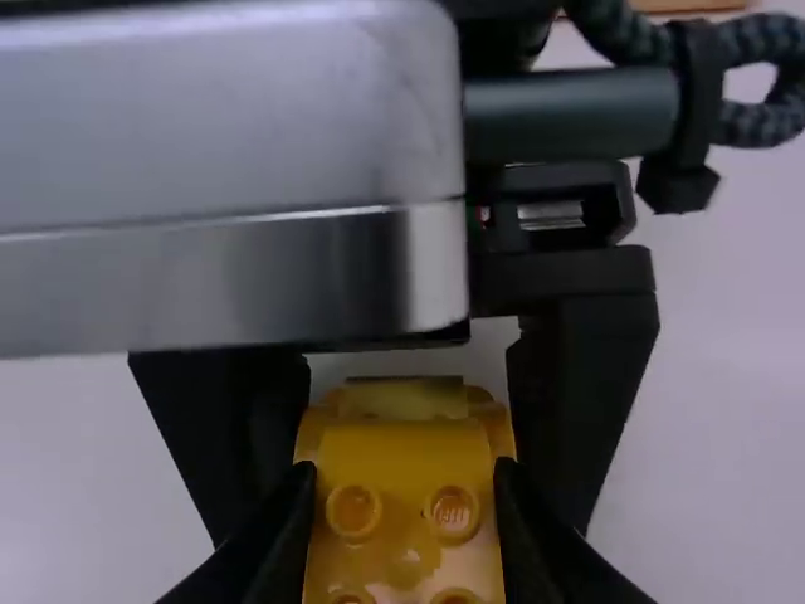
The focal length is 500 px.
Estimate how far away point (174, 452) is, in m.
0.096
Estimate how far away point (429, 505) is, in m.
0.073
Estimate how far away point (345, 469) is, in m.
0.086
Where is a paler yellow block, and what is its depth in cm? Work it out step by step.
Pixel: (404, 452)
Edge pixels: (317, 491), (492, 491)
Apparent size = 492 − 317 = 175 px
Real size ≈ 3.0 cm
Distance from the camera = focal length × real size ÷ apparent size = 500 × 3.0 ÷ 175 = 8.6 cm
